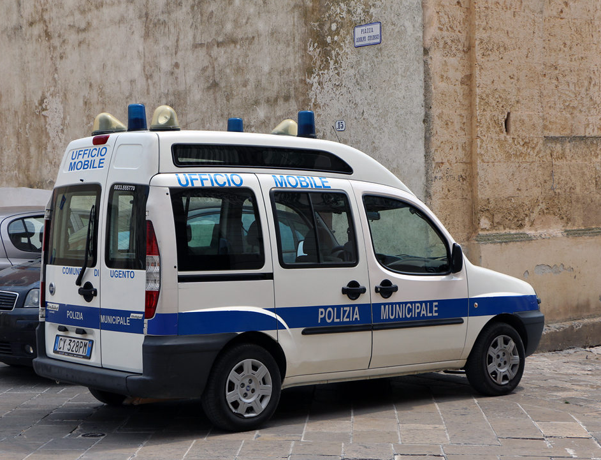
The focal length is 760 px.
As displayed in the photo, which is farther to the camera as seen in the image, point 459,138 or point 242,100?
point 242,100

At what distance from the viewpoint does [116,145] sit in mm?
5377

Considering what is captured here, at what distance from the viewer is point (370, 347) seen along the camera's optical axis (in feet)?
19.5

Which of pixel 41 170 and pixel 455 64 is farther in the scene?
pixel 41 170

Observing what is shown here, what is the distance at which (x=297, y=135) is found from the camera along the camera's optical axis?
6.38 meters

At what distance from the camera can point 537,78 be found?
9.91m

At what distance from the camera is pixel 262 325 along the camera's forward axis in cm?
539

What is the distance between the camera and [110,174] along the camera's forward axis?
5.37 meters

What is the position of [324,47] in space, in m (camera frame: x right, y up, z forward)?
(0.32, 2.41, 10.03)

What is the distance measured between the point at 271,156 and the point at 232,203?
0.56m

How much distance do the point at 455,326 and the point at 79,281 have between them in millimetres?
3063

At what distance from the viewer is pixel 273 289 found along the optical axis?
5466 millimetres

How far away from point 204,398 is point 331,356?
3.47 ft

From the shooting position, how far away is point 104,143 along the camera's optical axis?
5.48 m

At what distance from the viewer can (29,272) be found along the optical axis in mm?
7557

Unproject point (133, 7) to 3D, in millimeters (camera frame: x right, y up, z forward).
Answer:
(-2810, 3742, 12742)

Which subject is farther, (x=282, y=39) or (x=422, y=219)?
(x=282, y=39)

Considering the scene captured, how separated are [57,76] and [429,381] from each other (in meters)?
10.1

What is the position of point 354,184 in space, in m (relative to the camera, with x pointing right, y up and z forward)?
(0.43, 0.36, 6.09)

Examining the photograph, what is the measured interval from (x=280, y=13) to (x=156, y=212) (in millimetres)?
6283

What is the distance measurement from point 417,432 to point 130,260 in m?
2.35

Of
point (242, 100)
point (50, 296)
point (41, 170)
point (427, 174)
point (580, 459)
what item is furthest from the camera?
point (41, 170)

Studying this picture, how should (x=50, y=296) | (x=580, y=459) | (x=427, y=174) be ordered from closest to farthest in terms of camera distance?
(x=580, y=459), (x=50, y=296), (x=427, y=174)
